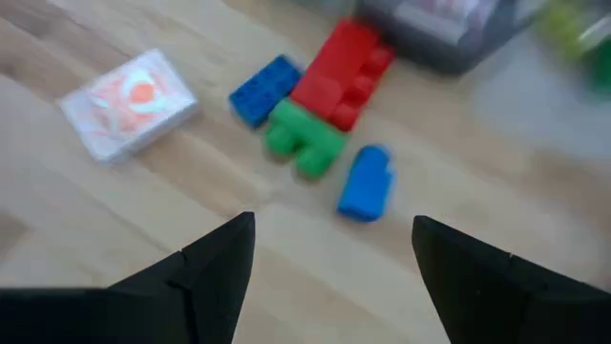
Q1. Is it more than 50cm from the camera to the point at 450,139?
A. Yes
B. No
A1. B

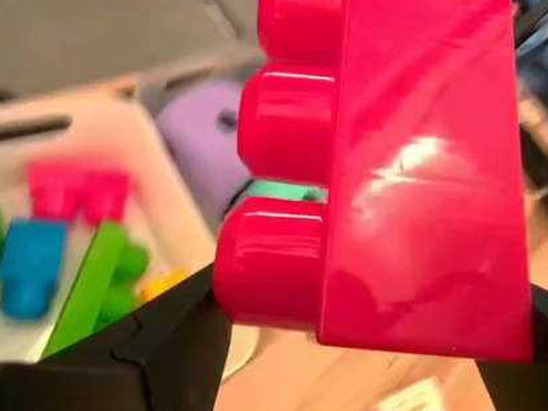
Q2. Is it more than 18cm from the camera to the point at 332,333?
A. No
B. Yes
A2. A

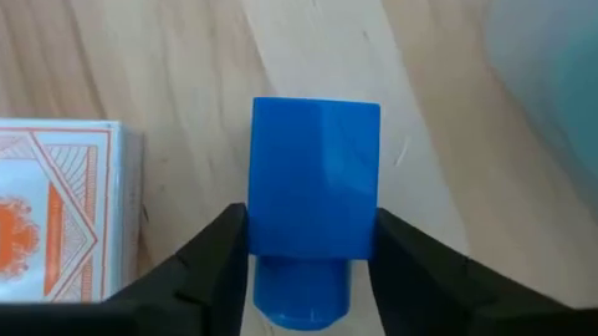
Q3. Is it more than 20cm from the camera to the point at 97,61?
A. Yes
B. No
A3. B

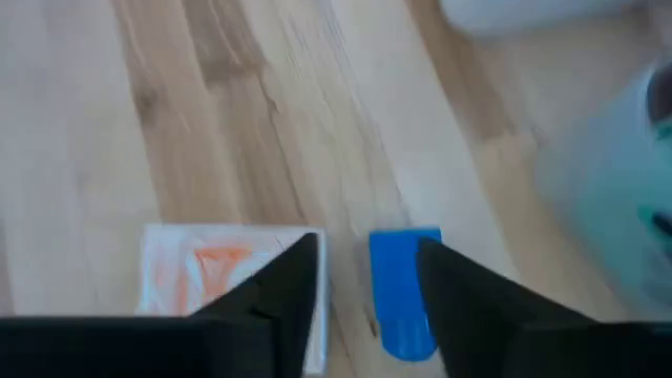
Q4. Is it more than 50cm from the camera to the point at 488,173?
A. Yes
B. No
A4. B

